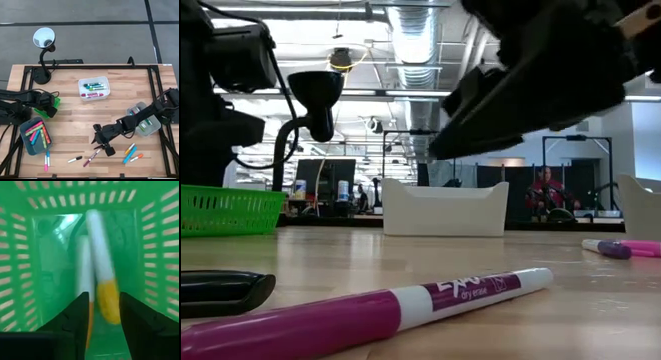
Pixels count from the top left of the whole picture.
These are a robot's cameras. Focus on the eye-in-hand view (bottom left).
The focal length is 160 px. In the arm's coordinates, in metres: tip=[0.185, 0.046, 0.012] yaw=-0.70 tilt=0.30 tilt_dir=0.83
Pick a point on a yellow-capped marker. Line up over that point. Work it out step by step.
Yellow-capped marker: pixel (103, 275)
Where the gripper would land: (105, 300)
Gap right in the picture ≈ -0.001 m
Gap up in the picture ≈ 0.017 m
Picture right, in the arm's axes = (cos(yaw), sin(yaw)) = (cos(-0.70), sin(-0.70)) = (0.765, -0.644)
Picture up, in the arm's axes = (-sin(yaw), cos(yaw)) = (0.644, 0.765)
Move = gap right · picture right + gap up · picture up = -0.001 · (0.765, -0.644) + 0.017 · (0.644, 0.765) = (0.010, 0.014) m
Goal = tip + move = (0.185, 0.046) + (0.010, 0.014) = (0.195, 0.060) m
Length of the move = √(0.010² + 0.014²) = 0.017 m
Lined up to begin with (within 0.02 m)? 0.017 < 0.02, so yes
